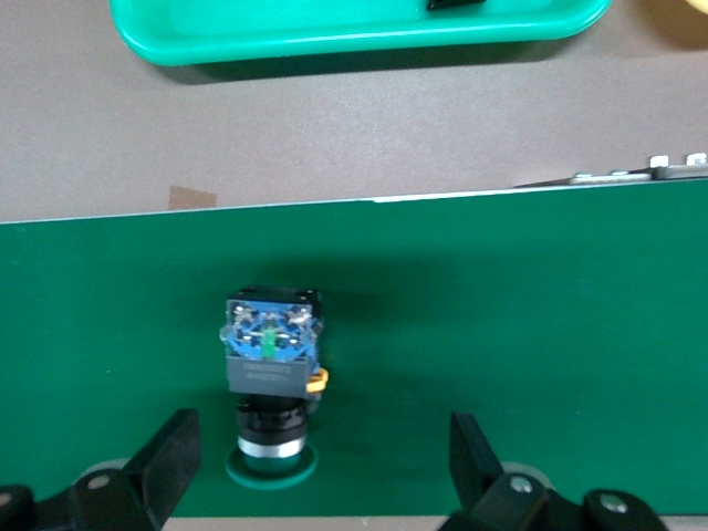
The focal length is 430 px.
forward gap from the jaw tips along the approach axis to the green tray seen at (x=168, y=32)	9 centimetres
shift to point the gripper at the green tray seen at (x=168, y=32)	Left 9 centimetres, then up 18 centimetres
